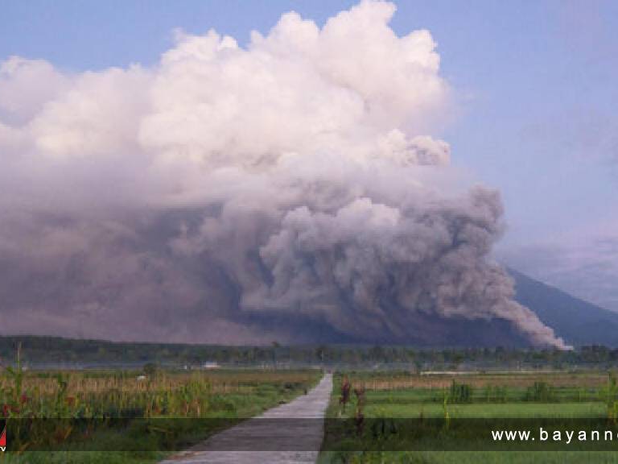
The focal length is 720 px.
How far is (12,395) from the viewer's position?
1975 centimetres

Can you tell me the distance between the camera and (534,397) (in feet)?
162

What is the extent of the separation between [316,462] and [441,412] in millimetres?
18947

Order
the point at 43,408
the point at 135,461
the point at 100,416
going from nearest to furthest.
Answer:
the point at 135,461
the point at 43,408
the point at 100,416

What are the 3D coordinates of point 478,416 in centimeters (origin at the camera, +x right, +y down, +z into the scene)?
(712, 777, 3042)

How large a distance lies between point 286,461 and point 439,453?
165 inches

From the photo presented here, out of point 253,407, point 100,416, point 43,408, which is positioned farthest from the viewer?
point 253,407

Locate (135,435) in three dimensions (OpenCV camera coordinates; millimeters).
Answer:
(-5157, 6040, 21228)

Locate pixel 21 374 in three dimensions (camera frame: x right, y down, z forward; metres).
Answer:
(-7.68, 3.79, 18.99)

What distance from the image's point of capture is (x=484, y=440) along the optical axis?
855 inches

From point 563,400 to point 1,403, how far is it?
3709 centimetres

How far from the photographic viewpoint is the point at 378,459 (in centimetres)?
1537

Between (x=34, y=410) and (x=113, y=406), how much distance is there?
12.0 metres

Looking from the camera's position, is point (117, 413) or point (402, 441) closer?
point (402, 441)

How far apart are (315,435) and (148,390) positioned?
11336 mm

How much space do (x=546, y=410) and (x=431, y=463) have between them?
21966 mm

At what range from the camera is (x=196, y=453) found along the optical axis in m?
18.4

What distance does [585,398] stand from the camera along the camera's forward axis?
51.8 metres

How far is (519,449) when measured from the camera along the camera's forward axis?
19047mm

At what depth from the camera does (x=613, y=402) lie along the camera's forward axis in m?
25.5

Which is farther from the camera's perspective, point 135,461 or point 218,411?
point 218,411

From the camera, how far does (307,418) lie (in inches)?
1226

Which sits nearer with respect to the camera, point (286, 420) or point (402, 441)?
point (402, 441)
